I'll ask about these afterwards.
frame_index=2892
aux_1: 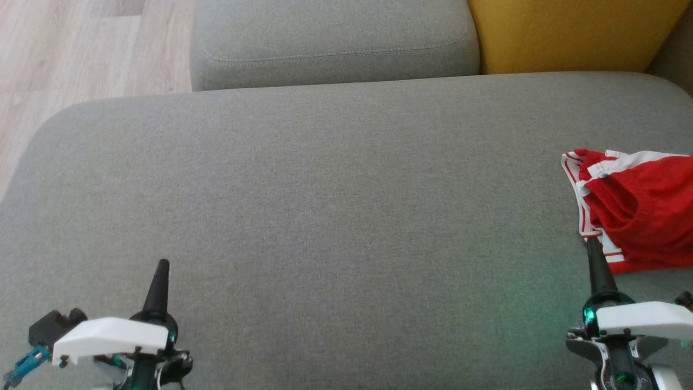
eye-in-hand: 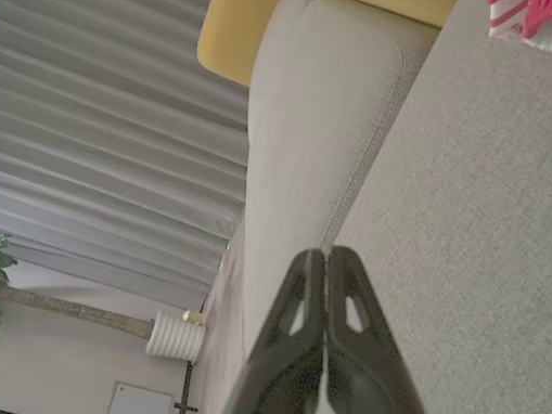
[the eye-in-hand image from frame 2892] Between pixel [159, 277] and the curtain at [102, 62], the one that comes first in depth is the curtain at [102, 62].
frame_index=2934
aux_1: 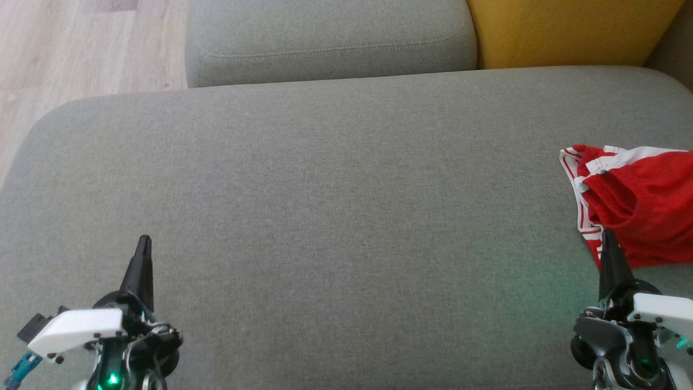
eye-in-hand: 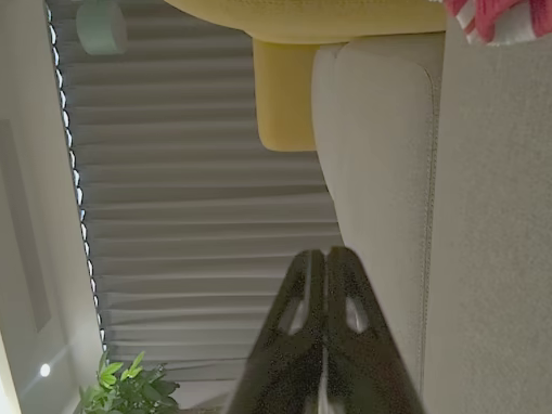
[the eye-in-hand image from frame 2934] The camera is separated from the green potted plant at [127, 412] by 3.6 m.
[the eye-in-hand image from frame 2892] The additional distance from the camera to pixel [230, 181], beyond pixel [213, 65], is 1.2 m.
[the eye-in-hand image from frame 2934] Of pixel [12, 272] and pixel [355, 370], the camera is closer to pixel [355, 370].
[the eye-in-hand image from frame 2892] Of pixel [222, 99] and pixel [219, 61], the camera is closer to pixel [219, 61].
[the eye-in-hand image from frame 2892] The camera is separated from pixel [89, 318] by 3.8 m.
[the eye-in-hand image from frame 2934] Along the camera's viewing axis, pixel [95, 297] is 4.3 m out.
